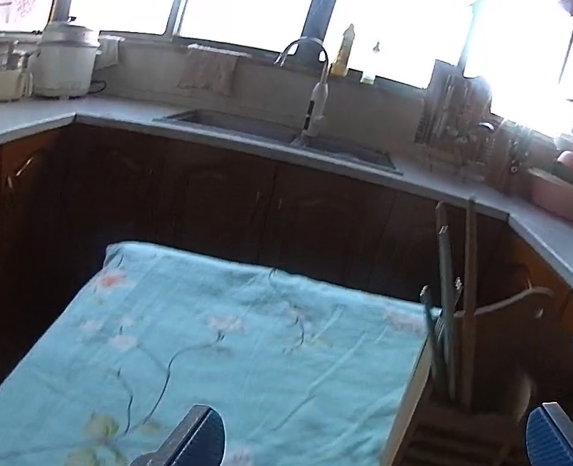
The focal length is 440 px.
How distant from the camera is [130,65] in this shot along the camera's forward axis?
5.762ft

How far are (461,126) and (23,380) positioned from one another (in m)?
1.547

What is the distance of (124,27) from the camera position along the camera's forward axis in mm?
1880

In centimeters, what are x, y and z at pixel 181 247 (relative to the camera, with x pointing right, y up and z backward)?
(-33.7, -4.1, -138.4)

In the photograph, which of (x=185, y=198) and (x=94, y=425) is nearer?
(x=94, y=425)

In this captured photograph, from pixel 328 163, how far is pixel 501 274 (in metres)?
0.598

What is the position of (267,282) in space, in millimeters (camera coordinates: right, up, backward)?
(-26, -66, -586)

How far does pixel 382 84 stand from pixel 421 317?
131.4cm

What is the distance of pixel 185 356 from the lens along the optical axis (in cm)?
41.8

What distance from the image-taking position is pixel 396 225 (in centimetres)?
128.8

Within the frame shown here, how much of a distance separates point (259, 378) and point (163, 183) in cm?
103.2

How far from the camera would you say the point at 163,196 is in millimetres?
1339

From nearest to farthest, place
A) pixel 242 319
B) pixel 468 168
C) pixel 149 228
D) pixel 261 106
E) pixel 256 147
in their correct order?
pixel 242 319 < pixel 256 147 < pixel 149 228 < pixel 468 168 < pixel 261 106

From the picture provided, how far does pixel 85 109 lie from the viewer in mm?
1385

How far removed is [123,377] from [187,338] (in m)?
0.092

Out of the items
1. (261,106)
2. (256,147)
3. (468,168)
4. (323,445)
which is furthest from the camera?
(261,106)

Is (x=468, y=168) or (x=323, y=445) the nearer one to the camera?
(x=323, y=445)

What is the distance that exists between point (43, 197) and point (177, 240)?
0.473 m

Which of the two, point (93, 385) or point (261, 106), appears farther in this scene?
point (261, 106)

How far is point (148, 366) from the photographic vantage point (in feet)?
1.283

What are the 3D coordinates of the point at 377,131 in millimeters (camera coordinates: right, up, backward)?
(350, 407, -1695)

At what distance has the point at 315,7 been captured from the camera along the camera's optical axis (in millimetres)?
1765

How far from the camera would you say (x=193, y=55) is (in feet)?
5.623
